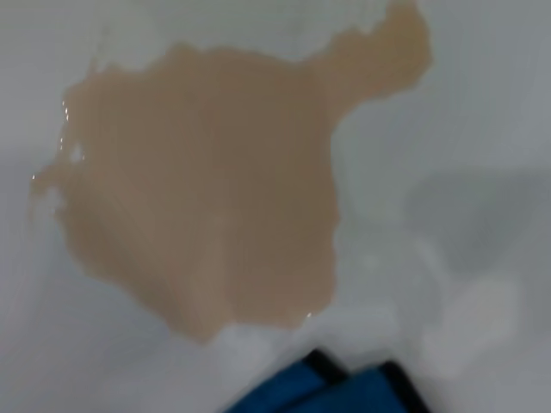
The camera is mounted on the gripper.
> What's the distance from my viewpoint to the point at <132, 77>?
0.249 m
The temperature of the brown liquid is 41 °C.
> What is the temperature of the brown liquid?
41 °C
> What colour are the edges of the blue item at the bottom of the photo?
The visible edges of the blue item are black.
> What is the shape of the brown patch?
The brown patch is an irregular blob with an arm extending towards the upper right.
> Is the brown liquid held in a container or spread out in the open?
The brown liquid is spread out in the open on the surface.
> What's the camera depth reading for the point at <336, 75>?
0.254 m
